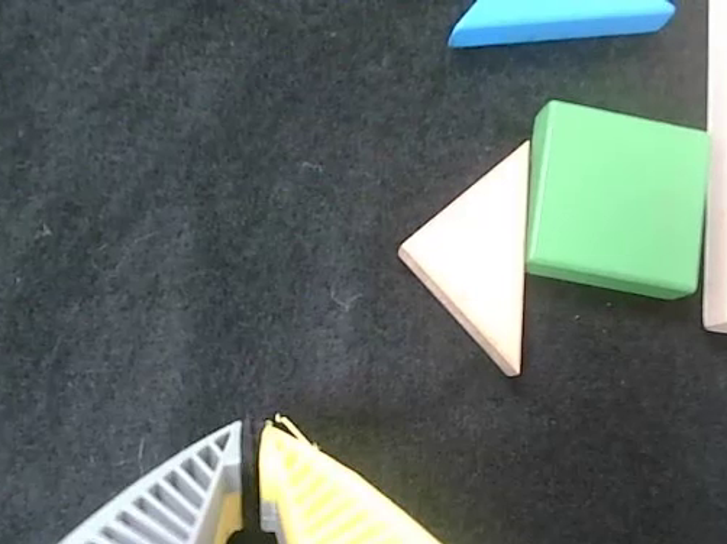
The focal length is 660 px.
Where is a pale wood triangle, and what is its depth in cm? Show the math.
Location: (478, 261)
Endpoints: (398, 254), (523, 259)
Size in pixels = √((523 − 398)² + (259 − 254)²) = 125 px
Actual size ≈ 2.6 cm
Depth = focal length × actual size ÷ size in pixels = 660 × 2.6 ÷ 125 = 13.7 cm
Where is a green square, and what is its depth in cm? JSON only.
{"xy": [616, 200], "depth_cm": 13.6}
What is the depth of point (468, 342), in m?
0.139
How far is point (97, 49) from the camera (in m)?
0.144
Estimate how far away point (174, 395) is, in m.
0.137
